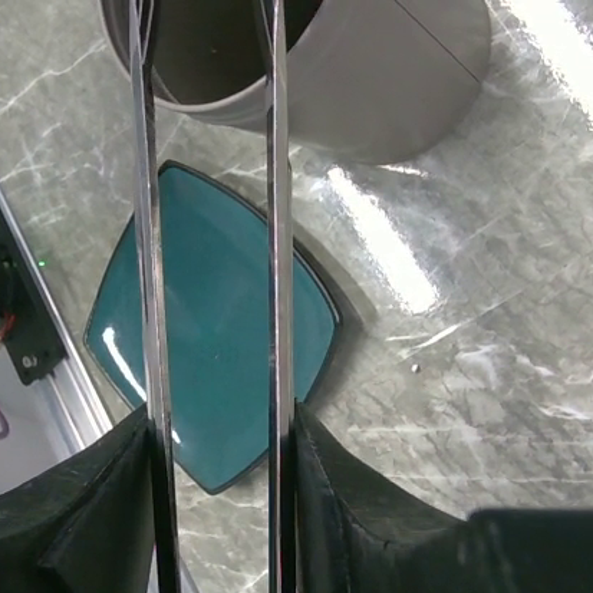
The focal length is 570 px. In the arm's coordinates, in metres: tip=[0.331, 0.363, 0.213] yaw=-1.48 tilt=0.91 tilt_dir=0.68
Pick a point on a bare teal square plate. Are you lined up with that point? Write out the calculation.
Bare teal square plate: at (216, 236)
Going straight down, the gripper lands at: (449, 330)
Offset right in the picture ≈ -0.145 m
Offset up in the picture ≈ 0.051 m
Picture right, in the arm's axes = (cos(yaw), sin(yaw)) = (cos(-1.48), sin(-1.48)) = (0.091, -0.996)
Picture up, in the arm's axes = (-sin(yaw), cos(yaw)) = (0.996, 0.091)
Move = offset right × picture right + offset up × picture up = -0.145 × (0.091, -0.996) + 0.051 × (0.996, 0.091) = (0.038, 0.149) m
New position = tip + move = (0.331, 0.363) + (0.038, 0.149) = (0.369, 0.512) m
Length of the move = √(0.038² + 0.149²) = 0.154 m
Lined up (within 0.02 m)? 0.154 ≥ 0.02, so no
